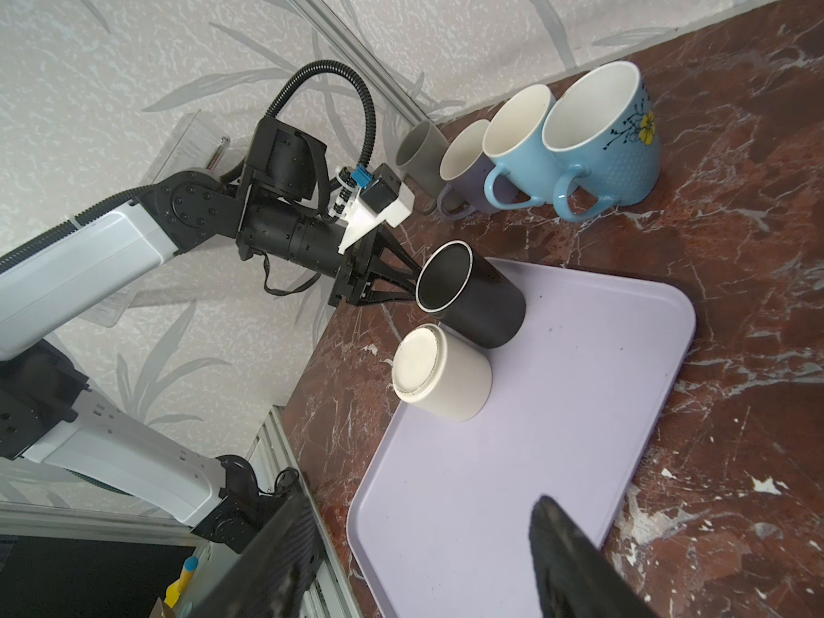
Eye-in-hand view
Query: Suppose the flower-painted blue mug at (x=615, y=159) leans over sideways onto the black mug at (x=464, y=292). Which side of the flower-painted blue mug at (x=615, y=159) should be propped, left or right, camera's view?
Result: left
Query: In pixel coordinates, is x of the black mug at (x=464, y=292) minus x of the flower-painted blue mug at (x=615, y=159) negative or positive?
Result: negative
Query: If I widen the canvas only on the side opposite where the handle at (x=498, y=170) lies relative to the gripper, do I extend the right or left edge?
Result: left
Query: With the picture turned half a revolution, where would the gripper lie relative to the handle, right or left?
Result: right
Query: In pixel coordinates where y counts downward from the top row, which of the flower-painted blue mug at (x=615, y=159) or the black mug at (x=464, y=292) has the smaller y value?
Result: the flower-painted blue mug
